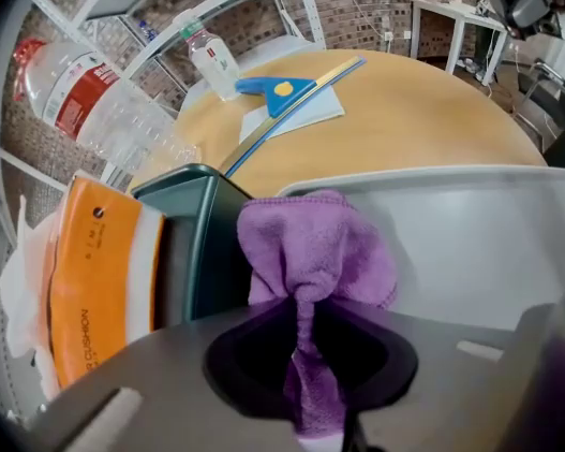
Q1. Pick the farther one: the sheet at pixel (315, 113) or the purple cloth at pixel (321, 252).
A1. sheet

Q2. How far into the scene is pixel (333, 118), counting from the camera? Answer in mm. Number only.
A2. 168

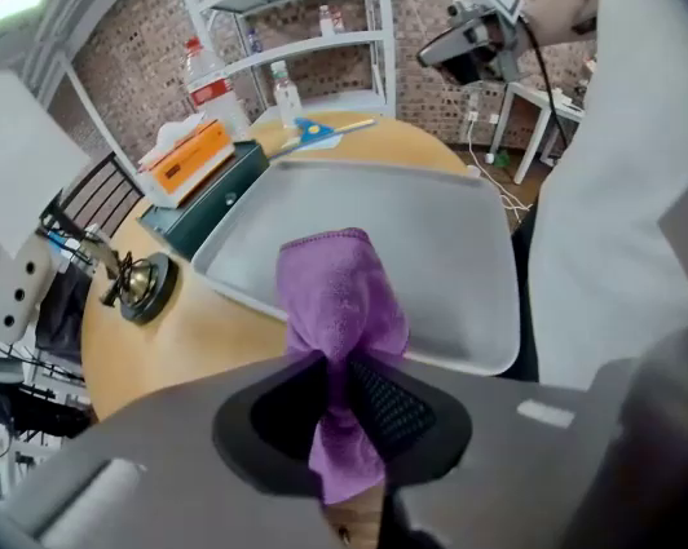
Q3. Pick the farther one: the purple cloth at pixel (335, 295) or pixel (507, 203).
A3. pixel (507, 203)

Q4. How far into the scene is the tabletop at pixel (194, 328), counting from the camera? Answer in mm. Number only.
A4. 214

